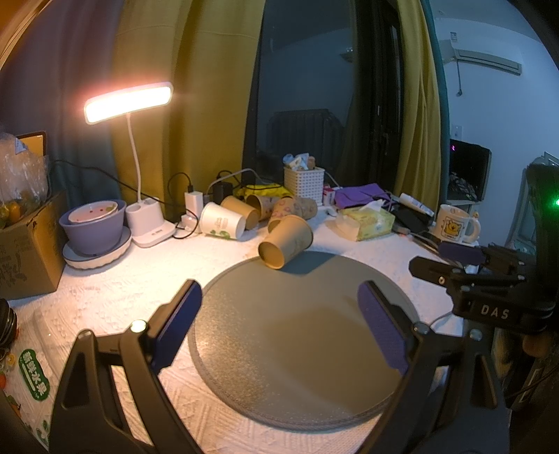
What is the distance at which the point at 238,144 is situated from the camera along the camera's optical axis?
538mm

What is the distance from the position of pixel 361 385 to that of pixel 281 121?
0.742 metres

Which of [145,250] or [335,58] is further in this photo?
[335,58]

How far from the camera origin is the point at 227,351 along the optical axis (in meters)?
0.200

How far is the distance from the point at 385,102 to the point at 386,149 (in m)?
0.280

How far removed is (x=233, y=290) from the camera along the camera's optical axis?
11.62 inches

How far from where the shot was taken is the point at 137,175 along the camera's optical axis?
1.237ft

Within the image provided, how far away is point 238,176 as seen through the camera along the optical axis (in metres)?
0.589

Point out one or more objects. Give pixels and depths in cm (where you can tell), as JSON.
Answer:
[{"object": "round grey mat", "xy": [297, 349], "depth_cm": 20.7}, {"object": "lit desk lamp", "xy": [146, 227], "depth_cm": 41.3}, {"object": "plate", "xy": [97, 260], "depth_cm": 28.1}, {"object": "cardboard box", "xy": [27, 244]}, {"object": "brown paper cup", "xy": [285, 241], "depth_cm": 33.6}]

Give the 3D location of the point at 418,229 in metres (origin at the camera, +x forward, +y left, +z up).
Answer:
(0.475, -0.368, -0.009)

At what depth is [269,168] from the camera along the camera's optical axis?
71.4 centimetres

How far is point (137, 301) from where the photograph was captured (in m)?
0.247

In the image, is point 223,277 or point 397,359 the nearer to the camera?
point 397,359

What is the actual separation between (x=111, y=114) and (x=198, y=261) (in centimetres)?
30.0

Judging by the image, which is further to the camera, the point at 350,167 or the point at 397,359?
the point at 350,167

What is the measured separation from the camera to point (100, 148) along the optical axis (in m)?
0.321

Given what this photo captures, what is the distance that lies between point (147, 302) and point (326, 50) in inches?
42.98

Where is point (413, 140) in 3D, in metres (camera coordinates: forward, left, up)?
(0.927, -0.738, 0.464)
